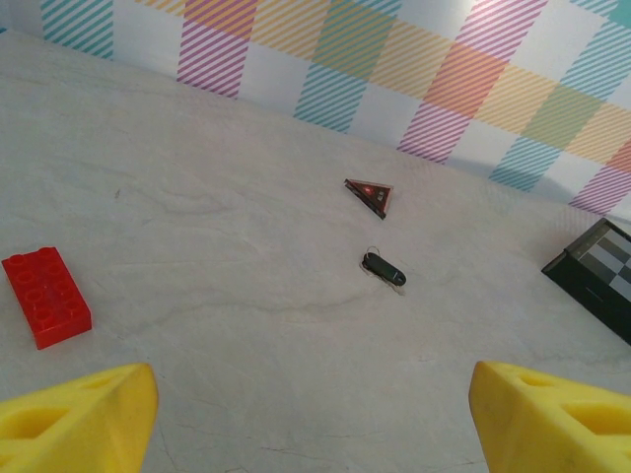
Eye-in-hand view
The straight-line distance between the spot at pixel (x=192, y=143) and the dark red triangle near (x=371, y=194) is 22.0 cm.
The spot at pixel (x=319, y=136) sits 55.6 cm from the camera.
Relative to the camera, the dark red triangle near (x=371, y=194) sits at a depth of 47.6 cm.
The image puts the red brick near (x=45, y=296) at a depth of 24.2 cm.
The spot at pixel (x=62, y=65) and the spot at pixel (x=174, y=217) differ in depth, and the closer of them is the spot at pixel (x=174, y=217).
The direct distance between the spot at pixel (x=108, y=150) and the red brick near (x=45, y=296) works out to 19.8 cm.
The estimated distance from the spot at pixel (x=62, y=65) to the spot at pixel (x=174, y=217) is 29.2 cm.
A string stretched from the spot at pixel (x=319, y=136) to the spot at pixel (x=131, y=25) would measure 28.7 cm.
